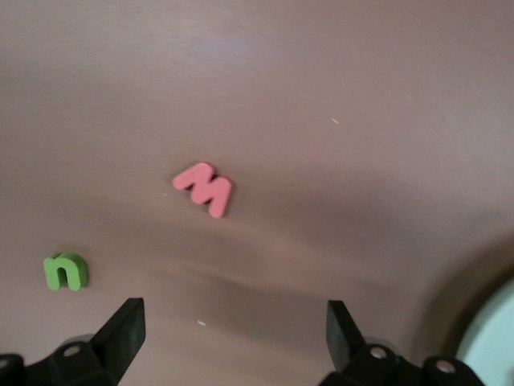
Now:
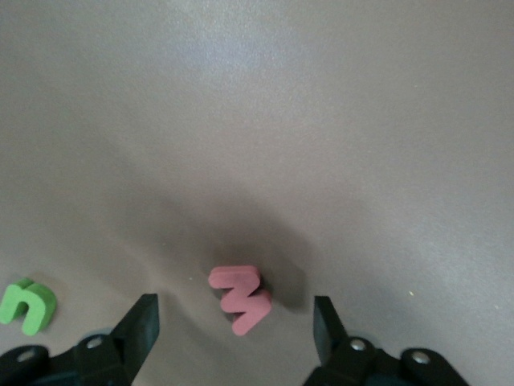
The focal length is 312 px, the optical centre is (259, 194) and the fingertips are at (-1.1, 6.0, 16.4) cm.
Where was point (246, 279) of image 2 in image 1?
[200, 172]
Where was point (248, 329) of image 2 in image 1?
[222, 209]
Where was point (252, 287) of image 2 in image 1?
[208, 175]
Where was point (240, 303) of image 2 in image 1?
[205, 192]
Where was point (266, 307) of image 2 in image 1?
[227, 185]
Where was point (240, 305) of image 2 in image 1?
[206, 193]
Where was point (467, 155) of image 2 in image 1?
out of view
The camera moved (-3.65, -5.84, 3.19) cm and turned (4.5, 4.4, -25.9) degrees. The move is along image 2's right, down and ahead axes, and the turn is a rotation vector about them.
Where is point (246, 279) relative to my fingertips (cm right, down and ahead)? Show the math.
Match in image 1: (200, 172)
Lens distortion: small
With the camera's turn undone = (200, 172) rotated by (-4.5, -4.4, 25.9) degrees = (186, 166)
Shift in y = 166 − 279 = -113 px
Pixels from centre = 166 − 194 = -28 px
Depth = (focal length × move down − pixels from centre × move ahead) ÷ shift = (312 × (-5.84) − (-28) × 3.19) ÷ (-113) = (-1822.08 − (-89.32)) ÷ (-113) = -1732.76 ÷ (-113) = 15.3 cm
Right of the camera = (x − centre x) × depth ÷ focal length = (246 − 259) × 15.3 ÷ 312 = -0.6 cm
Down from the camera = (y − centre y) × depth ÷ focal length = (279 − 194) × 15.3 ÷ 312 = 4.2 cm
From the fingertips = (right, down, depth) − fingertips = (-0.6, 4.2, 15.3) − (-1.1, 6.0, 16.4) = (0.5, -1.8, -1.1) cm
Between the fingers? no
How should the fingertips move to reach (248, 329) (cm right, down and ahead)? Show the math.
Match in image 1: (222, 209)
Lens distortion: small
With the camera's turn undone = (222, 209) rotated by (-4.5, -4.4, 25.9) degrees = (190, 210)
Shift in y = 210 − 329 = -119 px
Pixels from centre = 210 − 194 = 16 px
Depth = (focal length × move down − pixels from centre × move ahead) ÷ shift = (312 × (-5.84) − 16 × 3.19) ÷ (-119) = (-1822.08 − 51.04) ÷ (-119) = -1873.12 ÷ (-119) = 15.7 cm
Right of the camera = (x − centre x) × depth ÷ focal length = (248 − 259) × 15.7 ÷ 312 = -0.6 cm
Down from the camera = (y − centre y) × depth ÷ focal length = (329 − 194) × 15.7 ÷ 312 = 6.8 cm
From the fingertips = (right, down, depth) − fingertips = (-0.6, 6.8, 15.7) − (-1.1, 6.0, 16.4) = (0.5, 0.8, -0.7) cm
Between the fingers? yes
